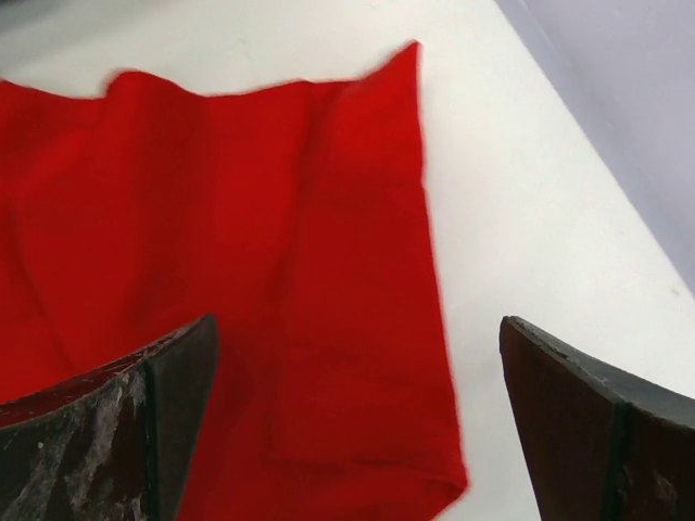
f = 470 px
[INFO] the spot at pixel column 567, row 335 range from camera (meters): 0.208
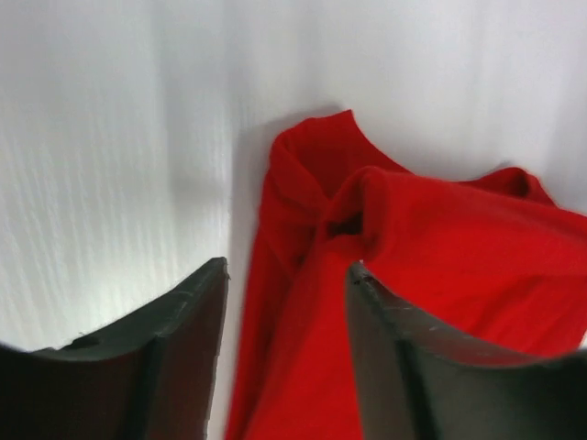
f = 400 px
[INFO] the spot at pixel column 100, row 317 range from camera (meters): 0.180
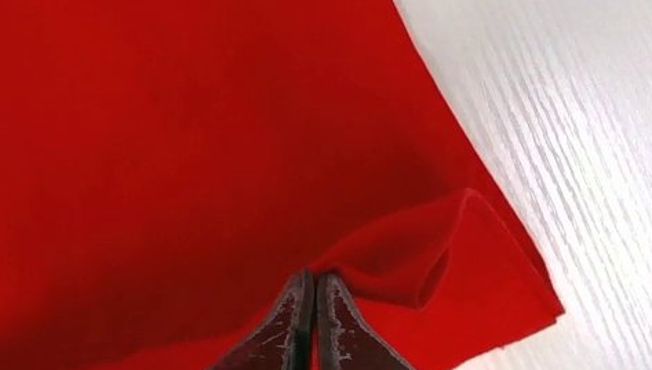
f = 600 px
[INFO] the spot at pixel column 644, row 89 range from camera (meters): 0.211
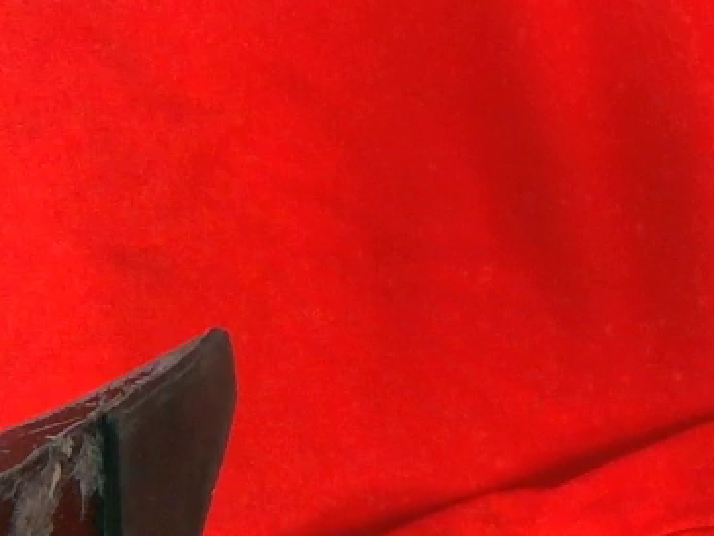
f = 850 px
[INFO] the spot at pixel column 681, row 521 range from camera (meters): 0.201
